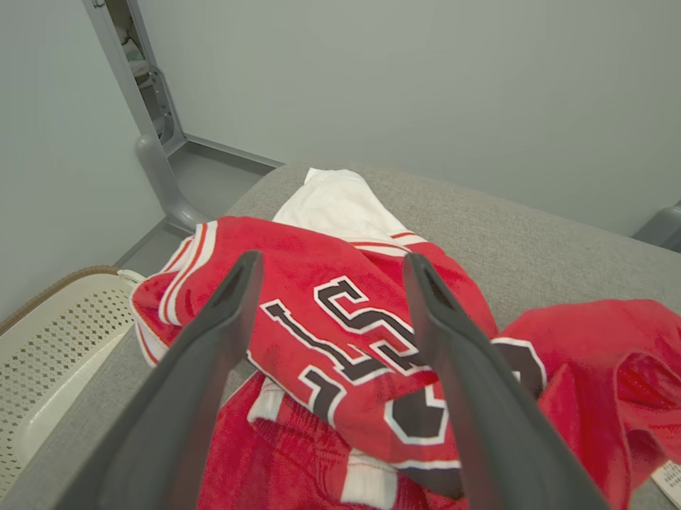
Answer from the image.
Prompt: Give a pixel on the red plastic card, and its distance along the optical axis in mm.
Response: I can't see the red plastic card here.

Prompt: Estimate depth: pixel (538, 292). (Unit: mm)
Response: 260 mm from the camera.

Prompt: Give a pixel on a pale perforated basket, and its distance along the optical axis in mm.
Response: (7, 369), 451 mm

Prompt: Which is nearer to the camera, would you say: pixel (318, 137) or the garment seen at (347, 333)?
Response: The garment seen at (347, 333) is closer.

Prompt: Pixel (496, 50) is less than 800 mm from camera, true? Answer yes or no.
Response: Yes

